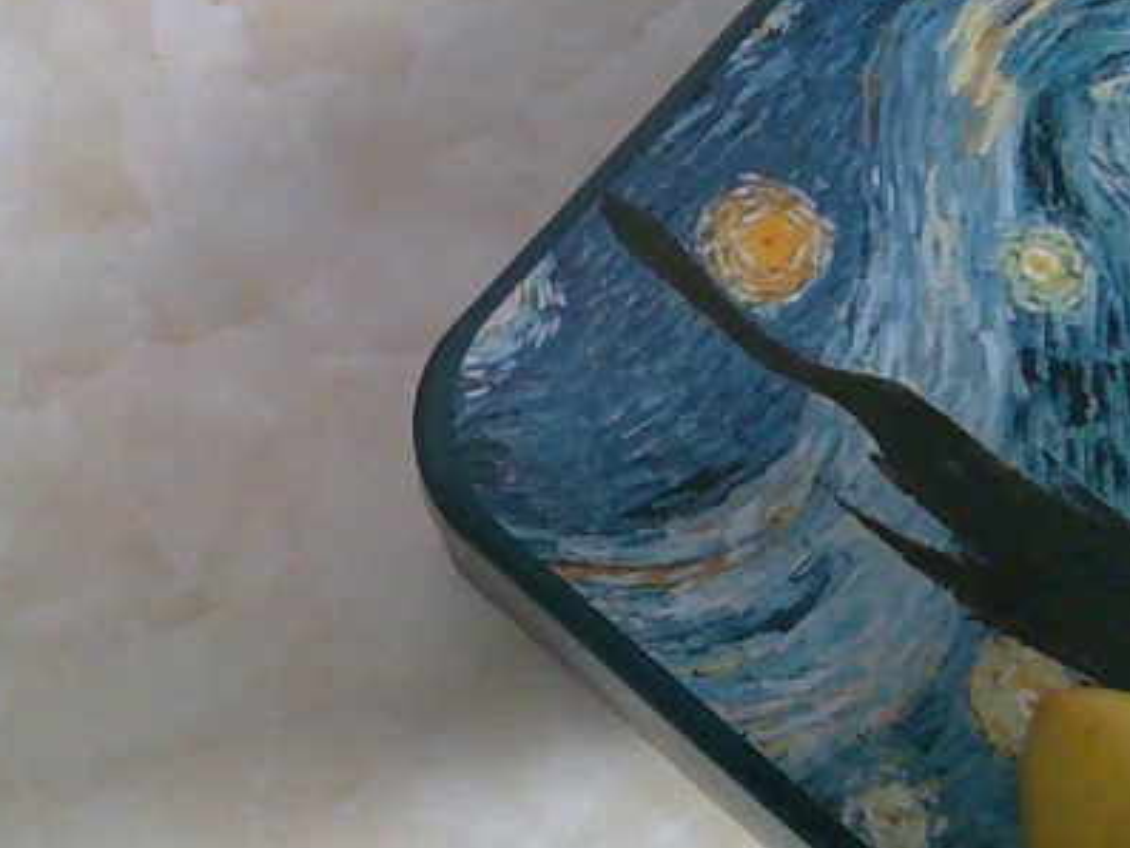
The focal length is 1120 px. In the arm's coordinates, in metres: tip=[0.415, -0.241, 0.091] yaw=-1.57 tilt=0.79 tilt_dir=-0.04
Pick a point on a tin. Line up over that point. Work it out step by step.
Tin: pixel (983, 212)
Going straight down, the gripper lands at: (436, 733)
Error right in the image: about 0.051 m
Error up in the image: about 0.049 m
Image right, in the arm's axes = (cos(yaw), sin(yaw)) = (cos(-1.57), sin(-1.57)) = (0.001, -1.000)
Image up, in the arm's axes = (-sin(yaw), cos(yaw)) = (1.000, 0.001)
Move = error right * image right + error up * image up = 0.051 * (0.001, -1.000) + 0.049 * (1.000, 0.001) = (0.049, -0.051) m
Goal = tip + move = (0.415, -0.241) + (0.049, -0.051) = (0.464, -0.292) m
Distance to move = sqrt(0.049^2 + (-0.051)^2) = 0.071 m
Lined up before the move (within 0.02 m)? 0.071 >= 0.02, so no
